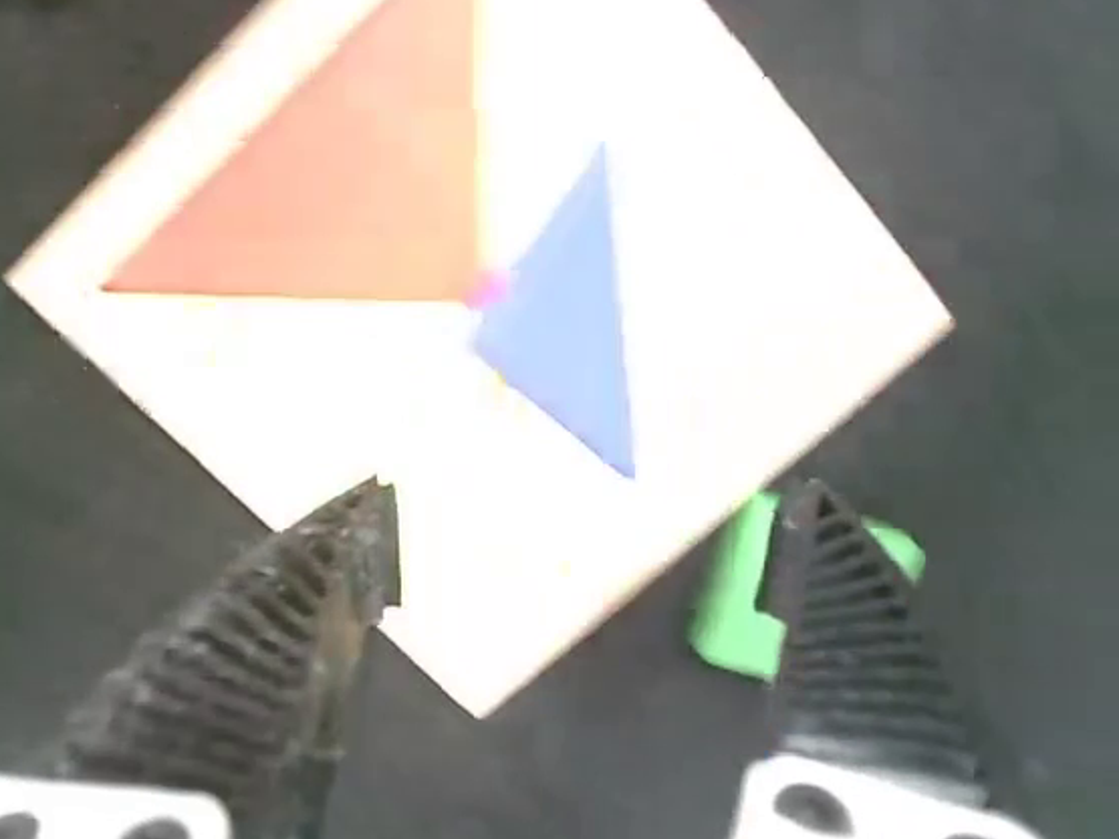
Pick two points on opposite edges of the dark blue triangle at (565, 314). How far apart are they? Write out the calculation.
True size ≈ 2.7 cm
Edges: (480, 323), (619, 310)
Apparent size = √((619 - 480)² + (323 - 310)²) = 140 px
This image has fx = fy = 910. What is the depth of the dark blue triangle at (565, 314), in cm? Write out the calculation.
Depth = focal length × true size / apparent size = 910 × 2.7 / 140 = 17.6 cm
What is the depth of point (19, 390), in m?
0.169
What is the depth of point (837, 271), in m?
0.176
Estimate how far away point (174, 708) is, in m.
0.085
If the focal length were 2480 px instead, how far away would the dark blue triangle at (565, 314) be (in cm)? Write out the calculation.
Depth = focal length × true size / apparent size = 2480 × 2.7 / 140 = 47.8 cm
